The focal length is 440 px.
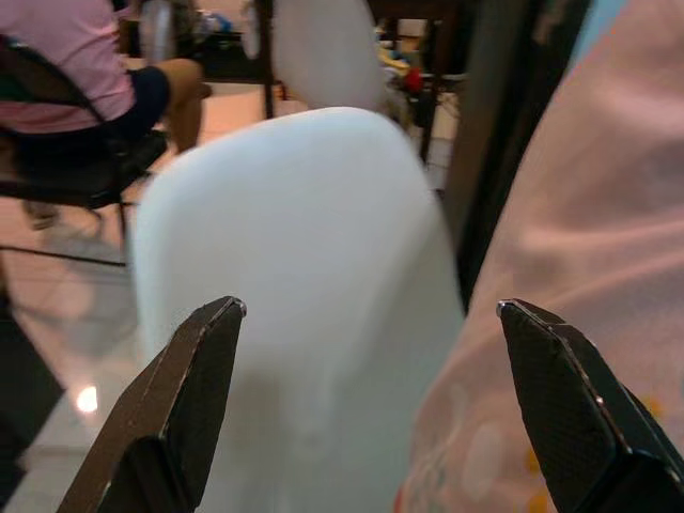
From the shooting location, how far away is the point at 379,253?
1.343 ft

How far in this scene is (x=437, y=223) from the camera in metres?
0.445

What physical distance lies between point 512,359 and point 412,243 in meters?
0.327

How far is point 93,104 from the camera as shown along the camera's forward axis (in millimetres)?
887

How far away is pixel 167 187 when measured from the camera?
10.38 inches

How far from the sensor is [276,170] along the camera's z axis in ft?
1.065

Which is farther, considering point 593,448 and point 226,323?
point 226,323

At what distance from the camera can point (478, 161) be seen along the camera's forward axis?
490mm

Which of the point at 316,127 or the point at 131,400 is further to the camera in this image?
the point at 316,127

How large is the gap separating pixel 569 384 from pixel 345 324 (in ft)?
1.100

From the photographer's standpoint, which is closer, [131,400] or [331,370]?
[131,400]

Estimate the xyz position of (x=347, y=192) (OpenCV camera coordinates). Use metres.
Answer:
(0.001, -0.051, 0.370)

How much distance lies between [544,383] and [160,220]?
234 mm

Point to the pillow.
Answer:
(577, 268)

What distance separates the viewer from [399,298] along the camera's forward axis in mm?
447

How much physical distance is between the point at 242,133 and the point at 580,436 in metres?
0.281

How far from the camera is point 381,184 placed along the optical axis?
0.388 meters

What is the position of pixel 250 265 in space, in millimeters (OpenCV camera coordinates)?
(-70, 9, 321)
